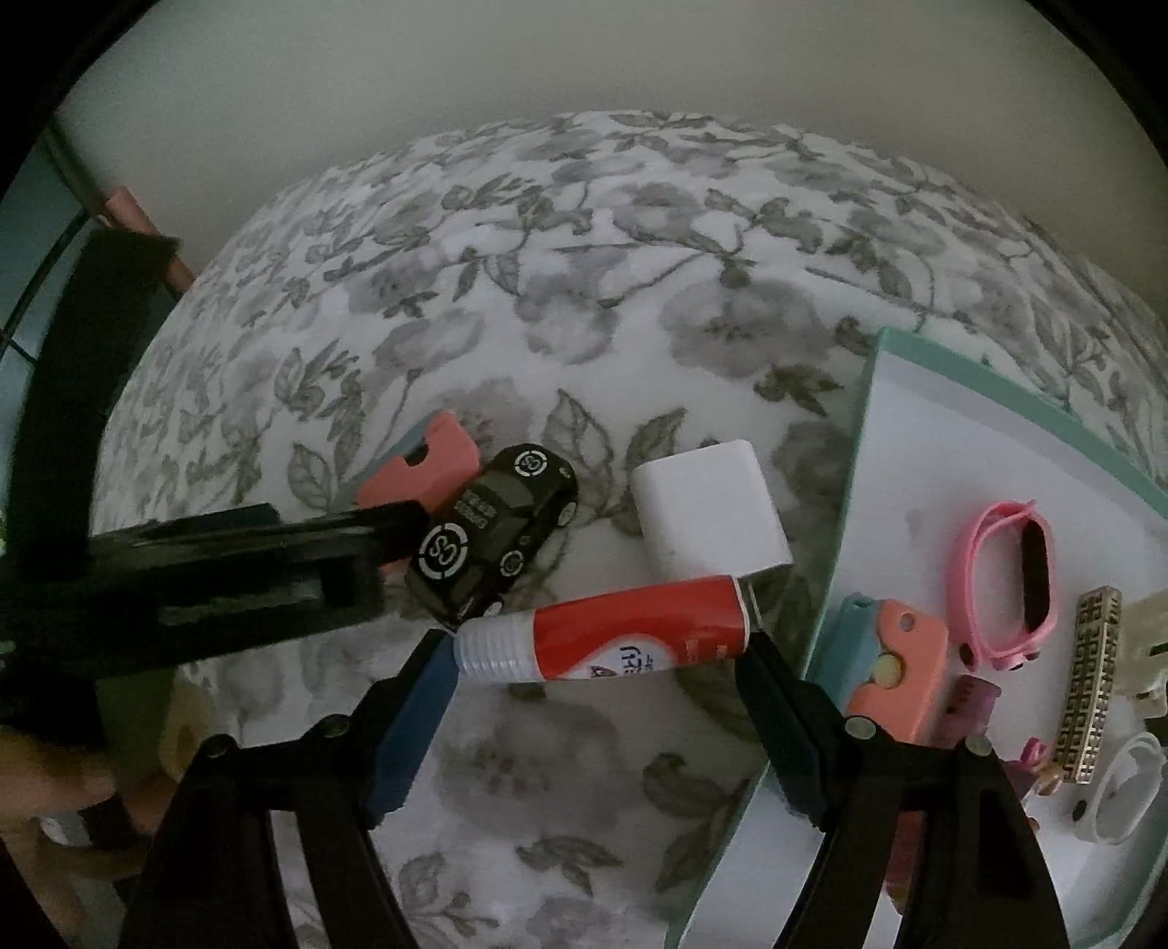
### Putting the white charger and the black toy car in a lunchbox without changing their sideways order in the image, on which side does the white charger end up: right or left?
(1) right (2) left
(1)

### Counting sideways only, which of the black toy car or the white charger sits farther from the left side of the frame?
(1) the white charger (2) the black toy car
(1)

